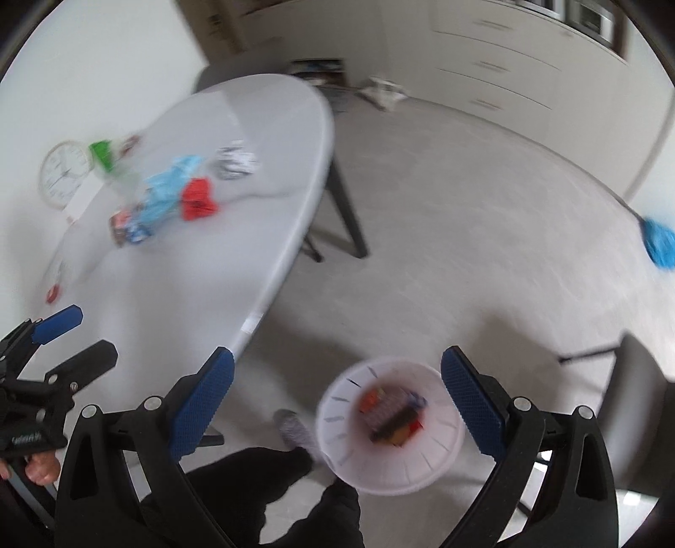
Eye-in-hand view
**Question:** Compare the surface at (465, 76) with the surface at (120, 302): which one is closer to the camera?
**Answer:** surface at (120, 302)

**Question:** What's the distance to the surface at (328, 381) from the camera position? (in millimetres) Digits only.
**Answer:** 929

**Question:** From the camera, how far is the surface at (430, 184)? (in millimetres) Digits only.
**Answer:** 1218

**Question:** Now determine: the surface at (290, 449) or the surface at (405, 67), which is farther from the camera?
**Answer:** surface at (405, 67)

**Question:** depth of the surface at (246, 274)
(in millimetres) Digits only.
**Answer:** 287

